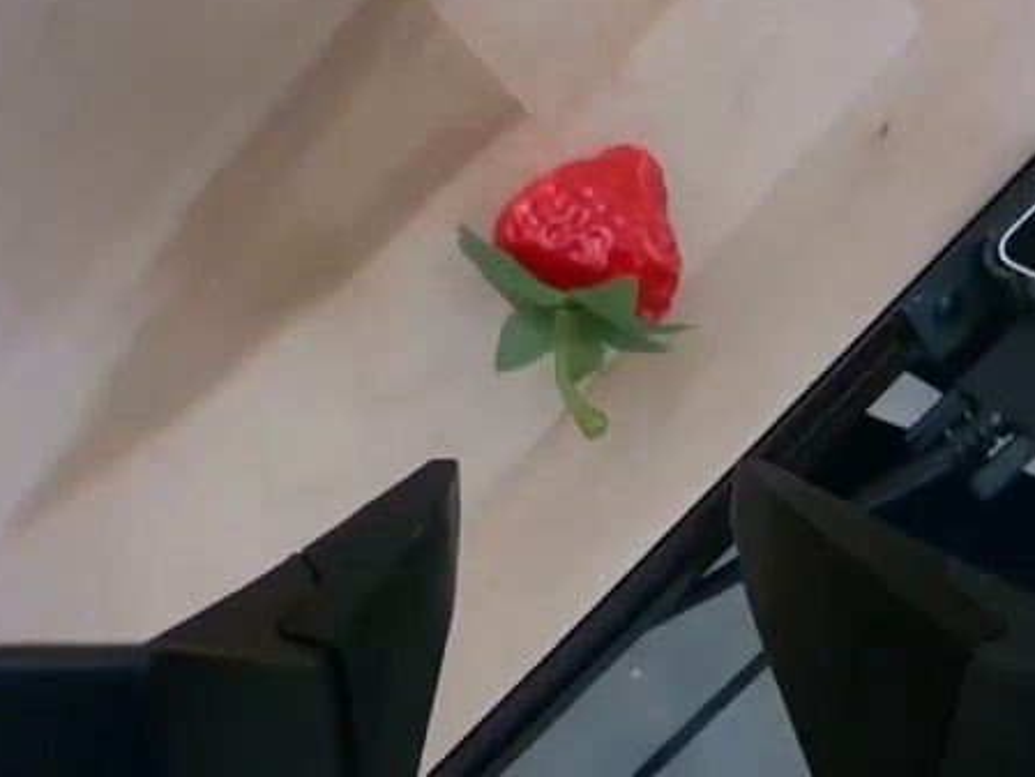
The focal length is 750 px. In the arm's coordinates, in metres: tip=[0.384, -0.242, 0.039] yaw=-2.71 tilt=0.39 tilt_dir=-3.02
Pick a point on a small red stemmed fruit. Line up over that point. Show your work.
Small red stemmed fruit: at (579, 261)
Going straight down, the gripper lands at: (505, 363)
Gap right in the picture ≈ 0.005 m
Gap up in the picture ≈ 0.027 m
Picture right, in the arm's axes = (cos(yaw), sin(yaw)) = (cos(-2.71), sin(-2.71)) = (-0.908, -0.418)
Picture up, in the arm's axes = (-sin(yaw), cos(yaw)) = (0.418, -0.908)
Move = gap right · picture right + gap up · picture up = 0.005 · (-0.908, -0.418) + 0.027 · (0.418, -0.908) = (0.007, -0.027) m
Goal = tip + move = (0.384, -0.242) + (0.007, -0.027) = (0.391, -0.269) m
Length of the move = √(0.007² + (-0.027)²) = 0.028 m
Lined up to begin with (within 0.02 m)? 0.028 ≥ 0.02, so no
